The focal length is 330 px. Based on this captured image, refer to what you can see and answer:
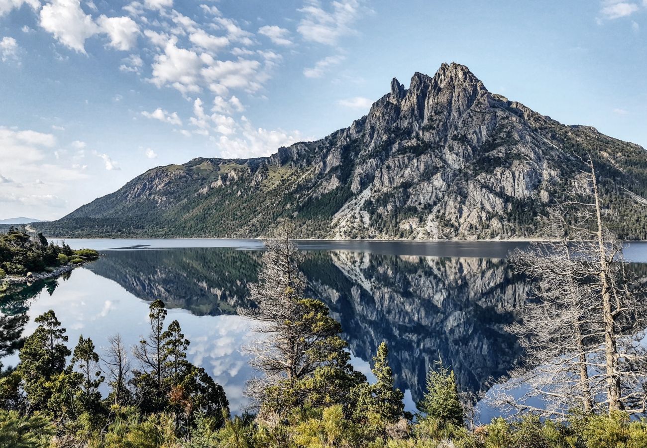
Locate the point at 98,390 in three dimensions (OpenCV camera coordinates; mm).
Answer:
(-18464, 13649, 26703)

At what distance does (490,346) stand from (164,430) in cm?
3848

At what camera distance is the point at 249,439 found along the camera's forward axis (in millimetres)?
10805

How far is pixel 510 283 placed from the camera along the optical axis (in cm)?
6838

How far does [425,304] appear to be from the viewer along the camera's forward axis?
57844 mm

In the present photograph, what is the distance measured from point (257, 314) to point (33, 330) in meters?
42.1

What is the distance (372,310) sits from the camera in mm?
56031

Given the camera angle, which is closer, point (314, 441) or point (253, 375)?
point (314, 441)

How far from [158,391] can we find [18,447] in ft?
51.6

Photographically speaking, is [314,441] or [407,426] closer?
[314,441]

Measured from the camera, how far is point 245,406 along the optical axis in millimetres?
25203

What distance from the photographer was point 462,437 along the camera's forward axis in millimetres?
10938

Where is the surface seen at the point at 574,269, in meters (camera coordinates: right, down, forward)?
(9.39, 1.71, 12.21)

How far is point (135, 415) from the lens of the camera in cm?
1513

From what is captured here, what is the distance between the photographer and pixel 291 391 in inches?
684

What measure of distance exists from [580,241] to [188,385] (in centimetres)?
2262

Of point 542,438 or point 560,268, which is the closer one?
point 542,438

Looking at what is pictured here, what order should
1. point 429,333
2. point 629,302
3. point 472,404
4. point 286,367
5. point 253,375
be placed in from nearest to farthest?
point 629,302
point 286,367
point 472,404
point 253,375
point 429,333

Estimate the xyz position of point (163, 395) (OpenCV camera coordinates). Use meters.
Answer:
(-10.29, 11.02, 20.94)

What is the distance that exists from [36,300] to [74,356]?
5798 centimetres

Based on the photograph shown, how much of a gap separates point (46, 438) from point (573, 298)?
18.6 m

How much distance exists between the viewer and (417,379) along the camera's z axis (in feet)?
109

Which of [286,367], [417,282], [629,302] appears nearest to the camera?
[629,302]
